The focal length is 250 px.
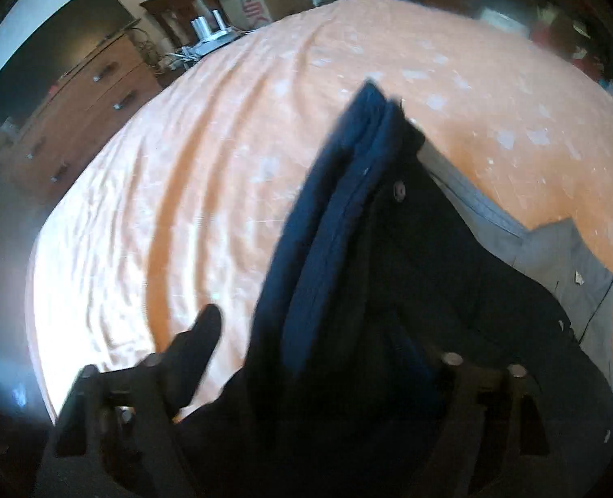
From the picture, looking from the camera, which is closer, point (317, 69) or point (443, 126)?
point (443, 126)

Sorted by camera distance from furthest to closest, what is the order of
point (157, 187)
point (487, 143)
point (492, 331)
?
point (157, 187), point (487, 143), point (492, 331)

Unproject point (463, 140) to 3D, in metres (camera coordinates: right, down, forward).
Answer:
(0.163, -0.113, 0.203)

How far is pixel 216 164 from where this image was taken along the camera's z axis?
0.850ft

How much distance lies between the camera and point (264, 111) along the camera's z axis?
0.29 meters

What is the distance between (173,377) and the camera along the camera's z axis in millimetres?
70

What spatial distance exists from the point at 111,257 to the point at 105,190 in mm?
161

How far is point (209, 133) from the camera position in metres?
0.29

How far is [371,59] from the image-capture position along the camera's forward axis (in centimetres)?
30.1

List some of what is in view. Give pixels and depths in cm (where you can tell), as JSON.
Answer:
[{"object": "grey inner panel", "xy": [548, 253]}, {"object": "garment", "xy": [345, 231]}, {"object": "wooden dresser", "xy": [74, 109]}, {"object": "orange sheet", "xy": [183, 170], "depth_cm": 26.7}, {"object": "dark screen", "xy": [53, 33]}]

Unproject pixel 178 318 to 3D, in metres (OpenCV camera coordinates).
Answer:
(-0.114, 0.062, 0.194)

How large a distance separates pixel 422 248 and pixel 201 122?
0.33 m

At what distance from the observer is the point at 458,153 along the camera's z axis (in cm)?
19.8

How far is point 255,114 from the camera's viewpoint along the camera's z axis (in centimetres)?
28.8

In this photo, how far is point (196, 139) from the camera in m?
0.29

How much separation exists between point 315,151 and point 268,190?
61 millimetres

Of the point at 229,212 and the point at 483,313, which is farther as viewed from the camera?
the point at 229,212
